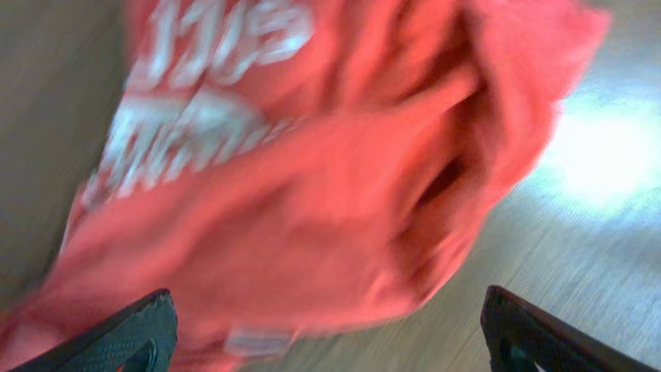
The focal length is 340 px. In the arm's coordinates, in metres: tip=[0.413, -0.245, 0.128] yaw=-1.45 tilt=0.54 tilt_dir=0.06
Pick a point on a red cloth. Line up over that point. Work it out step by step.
Red cloth: at (382, 140)
Going straight down, the gripper lands at: (323, 254)
Error right in the image ≈ 0.037 m
Error up in the image ≈ 0.073 m
Image right, in the arm's axes = (cos(yaw), sin(yaw)) = (cos(-1.45), sin(-1.45)) = (0.121, -0.993)
Image up, in the arm's axes = (-sin(yaw), cos(yaw)) = (0.993, 0.121)
Move = error right × image right + error up × image up = 0.037 × (0.121, -0.993) + 0.073 × (0.993, 0.121) = (0.077, -0.028) m
New position = tip + move = (0.413, -0.245) + (0.077, -0.028) = (0.490, -0.273) m
Distance to move = √(0.077² + (-0.028)²) = 0.082 m
Lined up to begin with (within 0.02 m)? 0.082 ≥ 0.02, so no
